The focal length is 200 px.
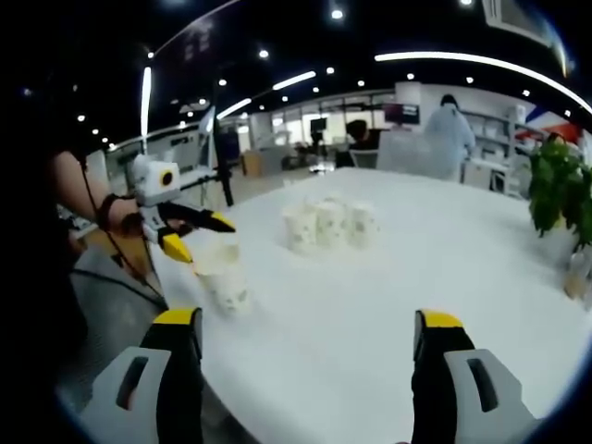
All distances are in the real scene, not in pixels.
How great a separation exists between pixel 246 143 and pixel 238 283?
5792mm

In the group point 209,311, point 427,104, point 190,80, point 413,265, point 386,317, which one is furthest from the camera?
point 427,104

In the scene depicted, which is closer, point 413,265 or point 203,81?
point 413,265

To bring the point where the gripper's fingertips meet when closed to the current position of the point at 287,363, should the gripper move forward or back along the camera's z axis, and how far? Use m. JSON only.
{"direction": "forward", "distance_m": 0.058}

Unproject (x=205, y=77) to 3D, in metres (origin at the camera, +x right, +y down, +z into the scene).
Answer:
(-2.162, -3.192, 2.912)

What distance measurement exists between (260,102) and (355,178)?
5.40 metres

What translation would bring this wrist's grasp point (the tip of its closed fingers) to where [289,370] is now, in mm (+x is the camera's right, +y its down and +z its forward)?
(-29, 108, 49)

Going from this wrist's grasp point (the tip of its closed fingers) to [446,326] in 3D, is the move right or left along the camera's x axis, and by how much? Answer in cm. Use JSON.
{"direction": "right", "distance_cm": 6.5}

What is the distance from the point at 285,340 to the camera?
0.22 m

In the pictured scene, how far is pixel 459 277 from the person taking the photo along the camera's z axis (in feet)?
0.86

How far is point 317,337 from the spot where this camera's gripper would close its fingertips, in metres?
0.12

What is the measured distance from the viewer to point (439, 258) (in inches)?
12.59

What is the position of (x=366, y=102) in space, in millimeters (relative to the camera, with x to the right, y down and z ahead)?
(1700, -3455, 4548)

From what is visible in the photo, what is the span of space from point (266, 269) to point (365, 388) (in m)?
0.27

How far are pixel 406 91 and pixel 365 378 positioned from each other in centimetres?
543.1

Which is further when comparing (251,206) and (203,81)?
(203,81)

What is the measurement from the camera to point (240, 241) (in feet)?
1.54

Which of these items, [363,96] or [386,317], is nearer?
[386,317]

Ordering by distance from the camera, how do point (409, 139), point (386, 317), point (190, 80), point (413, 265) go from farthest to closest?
1. point (190, 80)
2. point (409, 139)
3. point (413, 265)
4. point (386, 317)

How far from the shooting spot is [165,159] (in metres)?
4.49

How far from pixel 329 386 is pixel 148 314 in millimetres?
303

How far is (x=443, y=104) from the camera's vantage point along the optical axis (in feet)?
4.96

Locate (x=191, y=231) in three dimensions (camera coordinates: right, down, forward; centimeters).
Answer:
(-36.6, 2.1, 55.5)

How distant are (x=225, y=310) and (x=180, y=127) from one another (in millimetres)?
6345

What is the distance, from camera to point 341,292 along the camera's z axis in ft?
0.94

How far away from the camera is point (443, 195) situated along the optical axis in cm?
65.0

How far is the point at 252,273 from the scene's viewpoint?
35.0cm
